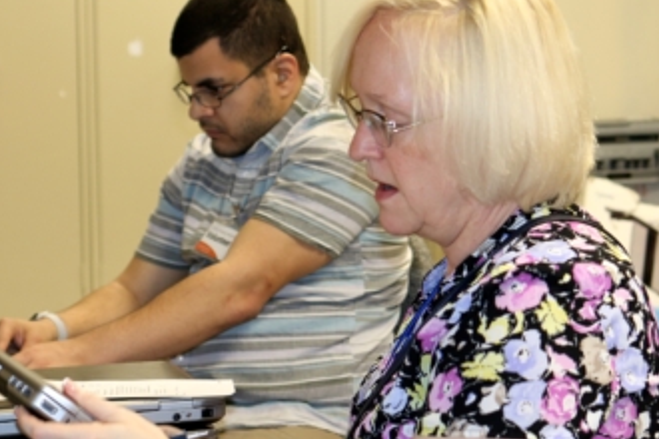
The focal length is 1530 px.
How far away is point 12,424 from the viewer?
1446 millimetres

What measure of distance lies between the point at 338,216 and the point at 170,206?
44 centimetres

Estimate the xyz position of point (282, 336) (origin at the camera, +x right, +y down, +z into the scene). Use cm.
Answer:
(-7, 18, 238)

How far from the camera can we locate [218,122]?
8.04 feet

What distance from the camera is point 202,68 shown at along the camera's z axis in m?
2.44

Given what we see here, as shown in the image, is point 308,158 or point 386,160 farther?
point 308,158

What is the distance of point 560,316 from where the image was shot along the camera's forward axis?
1262mm

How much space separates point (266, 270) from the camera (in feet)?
7.54

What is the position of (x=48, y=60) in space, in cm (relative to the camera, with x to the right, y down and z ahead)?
(-87, -49, 473)

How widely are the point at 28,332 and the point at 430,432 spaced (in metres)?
1.32

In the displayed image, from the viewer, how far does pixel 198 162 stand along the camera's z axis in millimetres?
2601

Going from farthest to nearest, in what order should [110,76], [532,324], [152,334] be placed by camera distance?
[110,76]
[152,334]
[532,324]

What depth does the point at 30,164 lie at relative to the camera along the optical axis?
4.78m

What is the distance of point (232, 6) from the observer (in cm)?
244

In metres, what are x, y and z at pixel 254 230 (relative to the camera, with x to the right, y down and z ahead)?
(-0.11, 0.02, 2.32)

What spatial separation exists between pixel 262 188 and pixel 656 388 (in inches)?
47.9

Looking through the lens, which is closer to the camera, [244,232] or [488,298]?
[488,298]

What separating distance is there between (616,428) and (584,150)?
10.3 inches

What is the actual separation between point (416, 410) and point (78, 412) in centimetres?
32

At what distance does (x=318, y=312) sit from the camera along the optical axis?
2380mm

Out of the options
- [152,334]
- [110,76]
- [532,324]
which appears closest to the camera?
[532,324]

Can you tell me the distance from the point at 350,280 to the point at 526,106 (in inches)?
42.6

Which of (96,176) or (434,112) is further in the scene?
(96,176)
